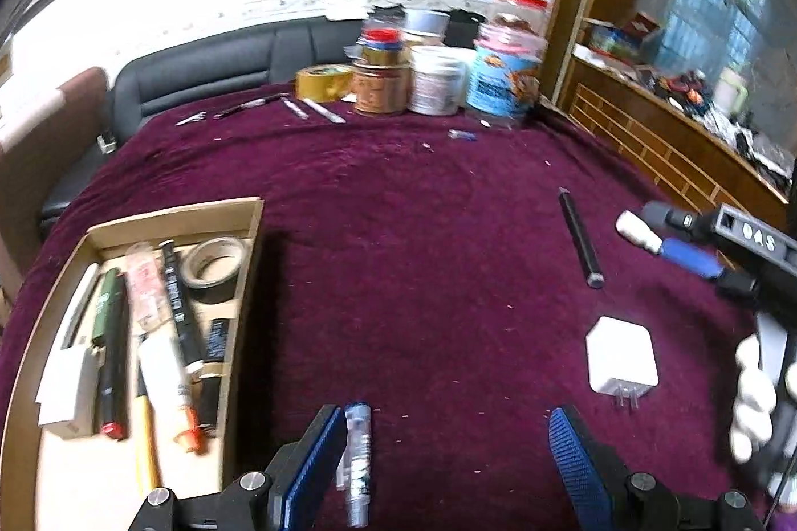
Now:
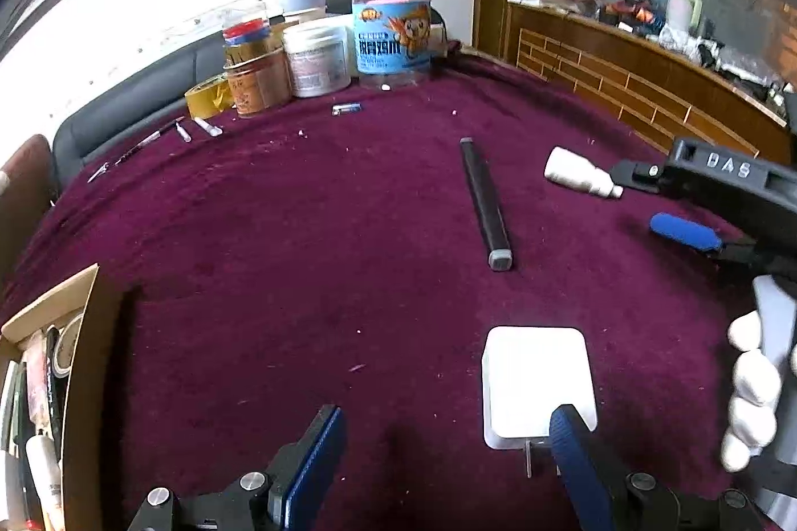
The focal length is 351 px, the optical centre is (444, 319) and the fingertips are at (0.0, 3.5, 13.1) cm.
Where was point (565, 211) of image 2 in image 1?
[630, 260]
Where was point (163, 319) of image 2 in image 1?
[321, 263]
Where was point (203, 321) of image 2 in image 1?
[368, 273]
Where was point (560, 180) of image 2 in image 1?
[627, 236]
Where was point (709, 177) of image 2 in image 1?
[743, 246]
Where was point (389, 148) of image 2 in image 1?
[503, 181]
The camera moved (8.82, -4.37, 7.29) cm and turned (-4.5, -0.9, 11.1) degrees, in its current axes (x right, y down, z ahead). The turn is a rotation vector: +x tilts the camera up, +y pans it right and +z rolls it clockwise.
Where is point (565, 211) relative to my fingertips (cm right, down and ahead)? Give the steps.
In image 1: (630, 260)
Lens distortion: too large to triangulate
Depth by eye: about 23.9 cm
Right of the camera: about 8.9 cm
Down from the camera: about -8.0 cm
Offset = (right, down, depth) - fingertips = (8.9, -8.0, 23.9) - (0.0, 3.5, 13.1) = (8.9, -11.5, 10.8) cm
Would the fingertips close on that exact spot? no
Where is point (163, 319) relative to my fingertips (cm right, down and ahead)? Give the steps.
In image 1: (321, 263)
Lens distortion: too large to triangulate
Depth by eye: about 17.7 cm
Right of the camera: about -18.6 cm
Down from the camera: about 0.0 cm
Offset = (right, down, depth) - fingertips = (-18.6, 0.0, 17.7) - (0.0, 3.5, 13.1) = (-18.6, -3.5, 4.6) cm
Would the fingertips close on that exact spot? no
